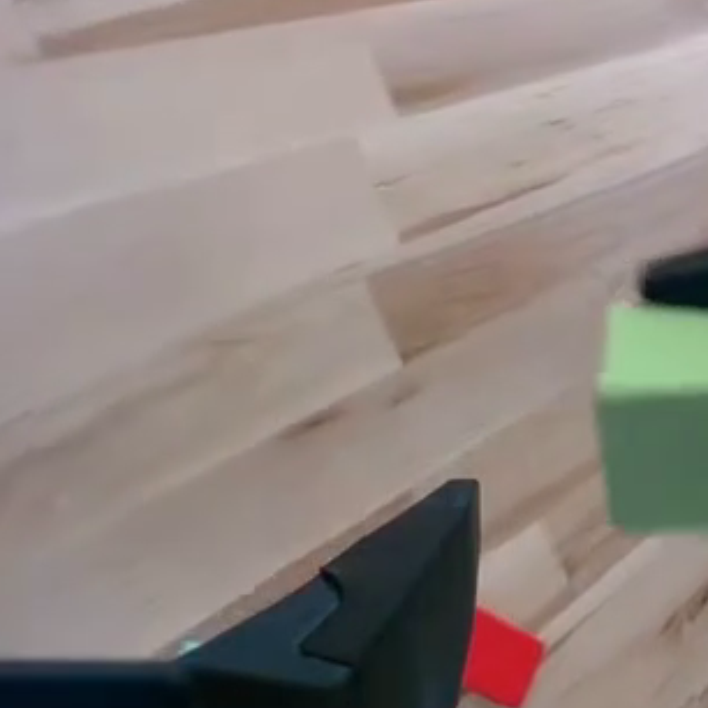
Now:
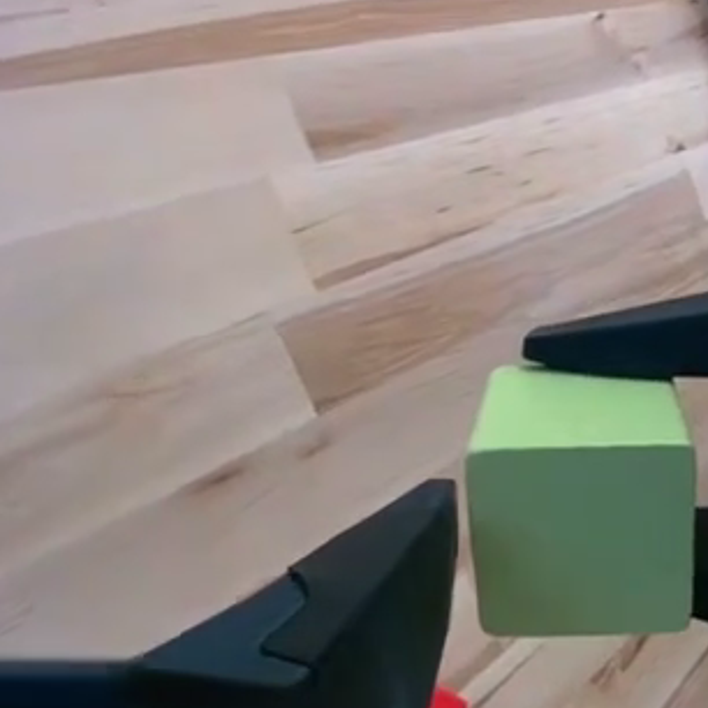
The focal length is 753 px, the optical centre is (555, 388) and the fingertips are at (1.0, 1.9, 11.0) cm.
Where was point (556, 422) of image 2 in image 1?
[670, 362]
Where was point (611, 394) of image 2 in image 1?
out of view
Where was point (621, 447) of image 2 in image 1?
out of view
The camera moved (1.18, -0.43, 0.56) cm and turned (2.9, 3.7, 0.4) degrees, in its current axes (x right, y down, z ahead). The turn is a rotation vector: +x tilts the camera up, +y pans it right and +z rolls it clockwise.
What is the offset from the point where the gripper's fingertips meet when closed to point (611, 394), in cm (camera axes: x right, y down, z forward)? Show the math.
Match in image 1: out of view, so can't triangulate
Estimated depth ≈ 12.5 cm
Right of the camera = (x − centre x) × depth / focal length = (611 − 555) × 12.5 / 753 = 0.9 cm
Down from the camera = (y − centre y) × depth / focal length = (394 − 388) × 12.5 / 753 = 0.1 cm
From the fingertips = (right, down, depth) − fingertips = (0.9, 0.1, 12.5) − (1.0, 1.9, 11.0) = (-0.1, -1.8, 1.5) cm
Would the fingertips close on that exact spot? no
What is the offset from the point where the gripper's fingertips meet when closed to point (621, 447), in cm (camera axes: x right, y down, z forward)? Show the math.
Match in image 1: out of view, so can't triangulate
Estimated depth ≈ 10.6 cm
Right of the camera = (x − centre x) × depth / focal length = (621 − 555) × 10.6 / 753 = 0.9 cm
Down from the camera = (y − centre y) × depth / focal length = (447 − 388) × 10.6 / 753 = 0.8 cm
From the fingertips = (right, down, depth) − fingertips = (0.9, 0.8, 10.6) − (1.0, 1.9, 11.0) = (-0.1, -1.1, -0.4) cm
Would the fingertips close on that exact spot? maybe
